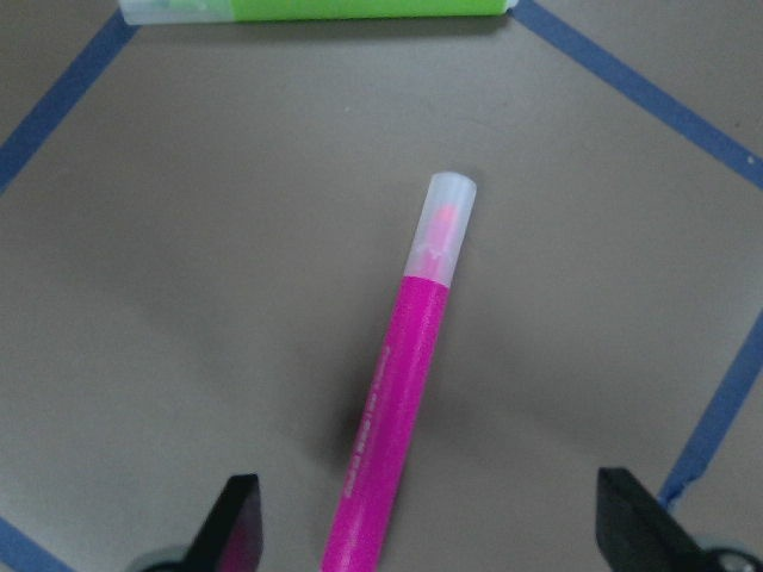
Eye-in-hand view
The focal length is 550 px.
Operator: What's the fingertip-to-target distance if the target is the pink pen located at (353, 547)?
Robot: The fingertips are 2.8 cm from the pink pen located at (353, 547).
